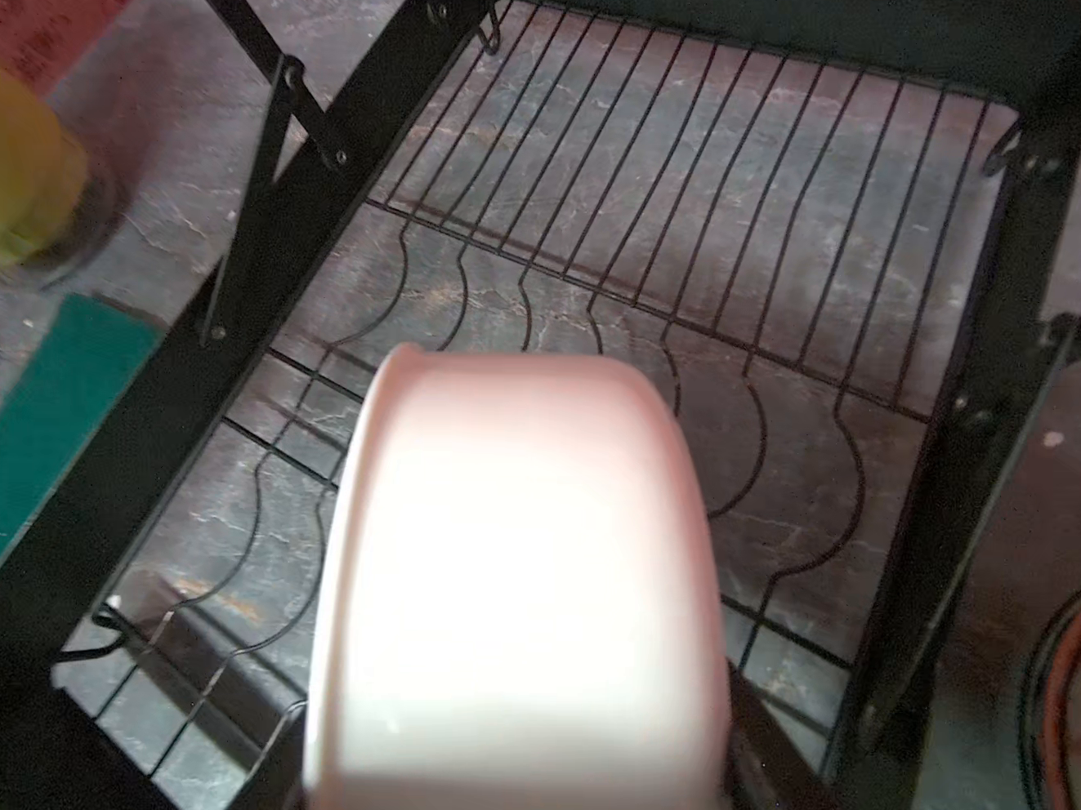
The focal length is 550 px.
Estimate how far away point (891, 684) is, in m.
0.15
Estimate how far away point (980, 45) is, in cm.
23.0
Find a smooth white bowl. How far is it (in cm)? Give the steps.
Location: (516, 697)
Opposite edges: (319, 604), (717, 604)
Apparent span = 717 − 319 = 398 px
Physical span ≈ 5.1 cm
Distance = focal length × physical span / apparent span = 550 × 5.1 / 398 = 7.0 cm
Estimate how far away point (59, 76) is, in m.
0.44
